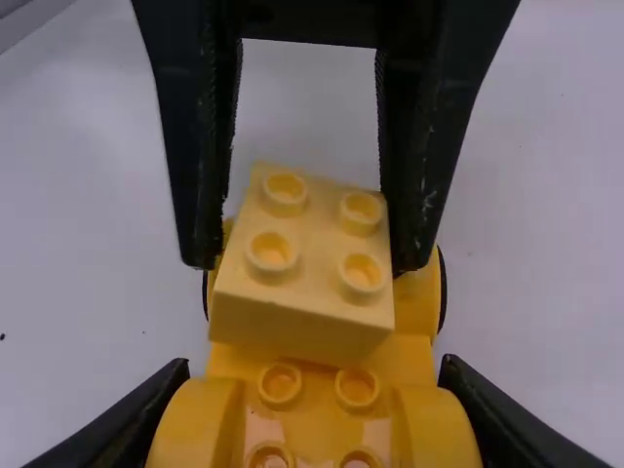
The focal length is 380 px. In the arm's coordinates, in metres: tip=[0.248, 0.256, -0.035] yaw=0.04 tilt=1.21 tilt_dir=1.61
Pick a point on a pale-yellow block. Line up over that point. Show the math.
Pale-yellow block: at (312, 245)
Going straight down, the gripper lands at: (315, 378)
Offset right in the picture ≈ -0.001 m
Offset up in the picture ≈ 0.011 m
Picture right, in the arm's axes = (cos(yaw), sin(yaw)) = (cos(0.04), sin(0.04)) = (0.999, 0.040)
Picture up, in the arm's axes = (-sin(yaw), cos(yaw)) = (-0.040, 0.999)
Move = offset right × picture right + offset up × picture up = -0.001 × (0.999, 0.040) + 0.011 × (-0.040, 0.999) = (-0.001, 0.011) m
Target = tip + move = (0.248, 0.256) + (-0.001, 0.011) = (0.247, 0.267) m
Distance to move = √((-0.001)² + 0.011²) = 0.011 m
Lined up before the move (within 0.02 m)? 0.011 < 0.02, so yes
